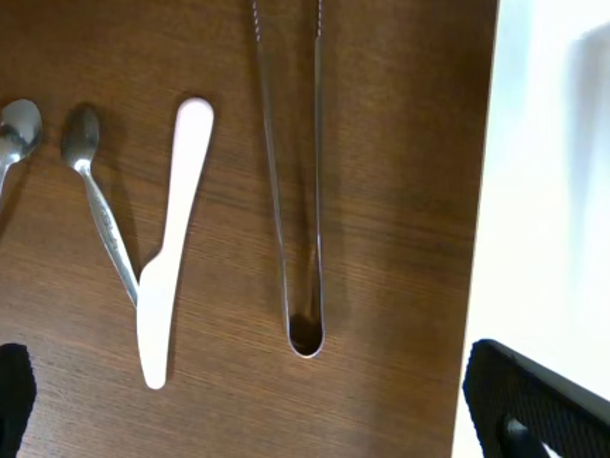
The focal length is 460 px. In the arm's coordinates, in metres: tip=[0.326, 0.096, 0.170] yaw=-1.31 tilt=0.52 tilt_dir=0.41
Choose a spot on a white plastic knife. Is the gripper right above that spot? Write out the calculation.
White plastic knife: pixel (158, 279)
Going straight down, the gripper lands at: (276, 279)
Gap right in the picture ≈ -0.071 m
Gap up in the picture ≈ -0.001 m
Picture right, in the arm's axes = (cos(yaw), sin(yaw)) = (cos(-1.31), sin(-1.31)) = (0.258, -0.966)
Picture up, in the arm's axes = (-sin(yaw), cos(yaw)) = (0.966, 0.258)
Move = gap right × picture right + gap up × picture up = -0.071 × (0.258, -0.966) + (-0.001) × (0.966, 0.258) = (-0.019, 0.068) m
Goal = tip + move = (0.326, 0.096) + (-0.019, 0.068) = (0.307, 0.164) m
Length of the move = √((-0.019)² + 0.068²) = 0.071 m
Lined up (within 0.02 m)? 0.071 ≥ 0.02, so no
